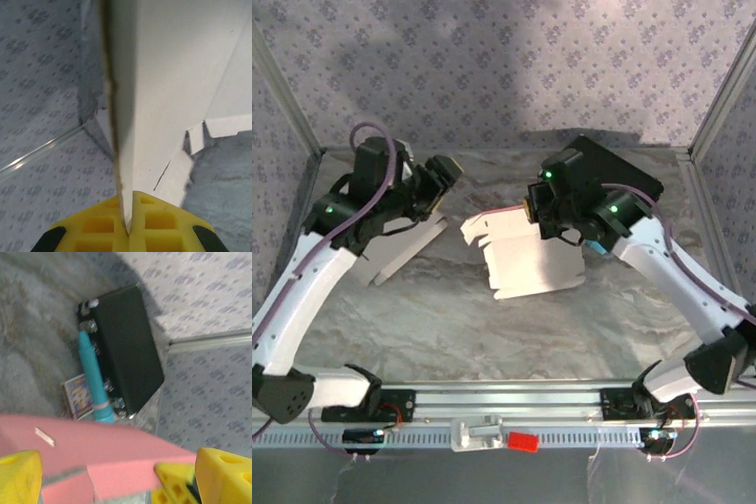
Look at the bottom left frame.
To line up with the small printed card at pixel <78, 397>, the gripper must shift left.
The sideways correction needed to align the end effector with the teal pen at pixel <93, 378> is 5.1 centimeters left.
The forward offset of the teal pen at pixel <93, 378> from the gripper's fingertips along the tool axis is 39.5 centimeters.
